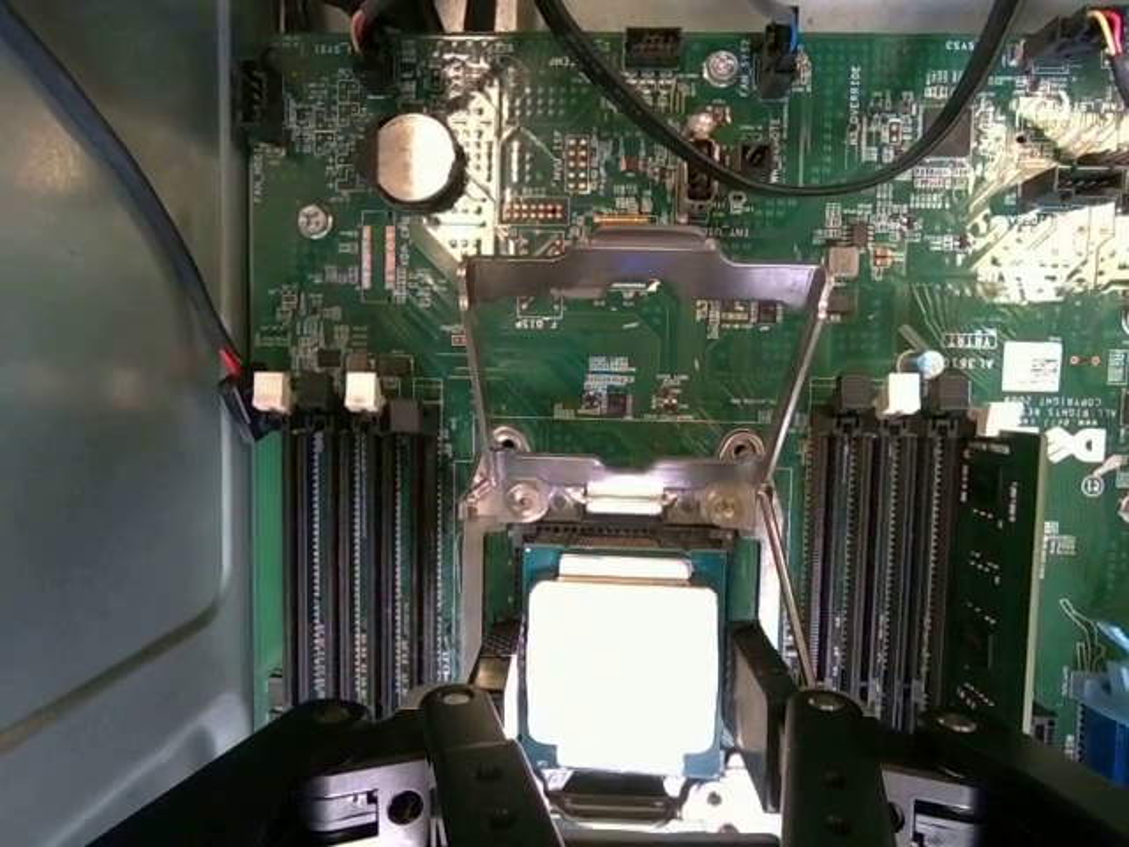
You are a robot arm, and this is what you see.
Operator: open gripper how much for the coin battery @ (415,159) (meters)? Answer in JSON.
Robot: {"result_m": 0.024}
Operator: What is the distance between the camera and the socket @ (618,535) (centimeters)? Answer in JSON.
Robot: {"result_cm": 16.2}
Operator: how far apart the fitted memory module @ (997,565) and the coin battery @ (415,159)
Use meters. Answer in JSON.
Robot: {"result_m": 0.155}
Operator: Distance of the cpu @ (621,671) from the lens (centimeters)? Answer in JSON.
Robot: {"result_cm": 14.8}
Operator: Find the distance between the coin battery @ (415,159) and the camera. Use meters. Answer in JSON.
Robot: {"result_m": 0.159}
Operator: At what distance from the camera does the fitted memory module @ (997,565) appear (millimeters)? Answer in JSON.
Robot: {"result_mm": 143}
